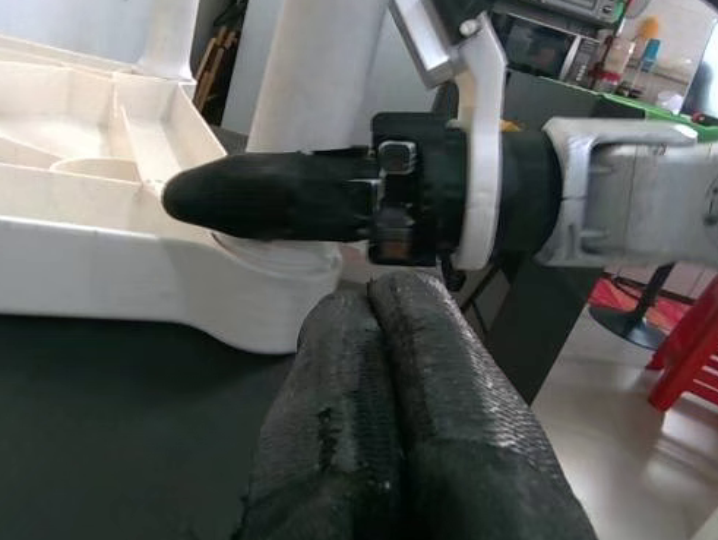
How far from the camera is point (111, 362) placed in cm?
21.3

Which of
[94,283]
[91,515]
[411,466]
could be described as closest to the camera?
[411,466]

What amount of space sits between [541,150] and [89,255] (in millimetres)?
176

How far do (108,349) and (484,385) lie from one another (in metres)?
0.19

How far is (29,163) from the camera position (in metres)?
0.26

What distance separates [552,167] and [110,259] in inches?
6.75

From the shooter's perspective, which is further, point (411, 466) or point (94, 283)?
point (94, 283)

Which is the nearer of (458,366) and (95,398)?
(458,366)

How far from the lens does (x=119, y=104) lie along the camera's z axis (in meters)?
0.40

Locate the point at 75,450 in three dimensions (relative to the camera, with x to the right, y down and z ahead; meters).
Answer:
(-0.083, 0.053, 0.174)

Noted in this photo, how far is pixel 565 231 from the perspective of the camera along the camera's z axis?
244mm

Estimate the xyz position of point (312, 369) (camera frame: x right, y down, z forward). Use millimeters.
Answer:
(-6, 12, 73)

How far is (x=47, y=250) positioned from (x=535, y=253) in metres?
0.19

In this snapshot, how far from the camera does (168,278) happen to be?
0.744 ft

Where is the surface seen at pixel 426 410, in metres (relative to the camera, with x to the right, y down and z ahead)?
(0.007, 0.015, 0.064)

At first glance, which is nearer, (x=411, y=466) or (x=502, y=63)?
(x=411, y=466)

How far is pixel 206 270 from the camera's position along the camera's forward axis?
228mm

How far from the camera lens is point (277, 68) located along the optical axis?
0.715 ft

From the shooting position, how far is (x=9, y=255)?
19.9 centimetres

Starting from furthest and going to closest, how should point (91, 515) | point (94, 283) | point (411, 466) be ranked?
point (94, 283), point (91, 515), point (411, 466)

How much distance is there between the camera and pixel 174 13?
52.2 cm

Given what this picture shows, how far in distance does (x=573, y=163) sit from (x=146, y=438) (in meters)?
0.18

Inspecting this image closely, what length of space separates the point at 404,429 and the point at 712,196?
8.37 inches
